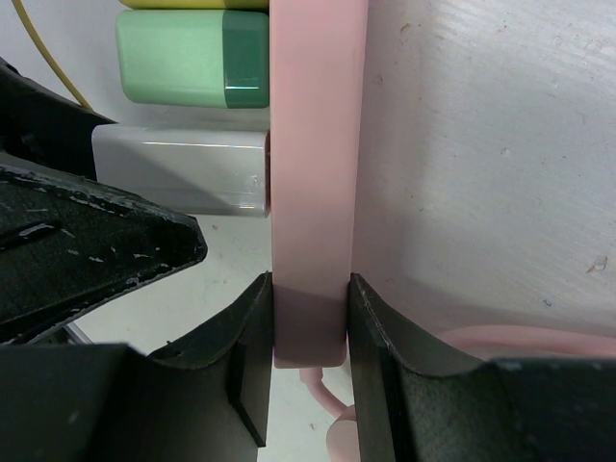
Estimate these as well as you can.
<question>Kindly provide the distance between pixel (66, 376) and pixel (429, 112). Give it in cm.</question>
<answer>13.0 centimeters or so.</answer>
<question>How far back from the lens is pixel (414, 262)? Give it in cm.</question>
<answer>15.0 centimeters from the camera.</answer>
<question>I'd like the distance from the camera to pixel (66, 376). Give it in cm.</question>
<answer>The depth is 3.3 centimeters.</answer>
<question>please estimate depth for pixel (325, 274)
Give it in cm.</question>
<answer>Estimated at 12.6 centimeters.</answer>
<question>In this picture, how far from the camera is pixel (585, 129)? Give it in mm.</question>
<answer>That's 110 millimeters.</answer>
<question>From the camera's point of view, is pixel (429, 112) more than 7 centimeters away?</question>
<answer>Yep.</answer>
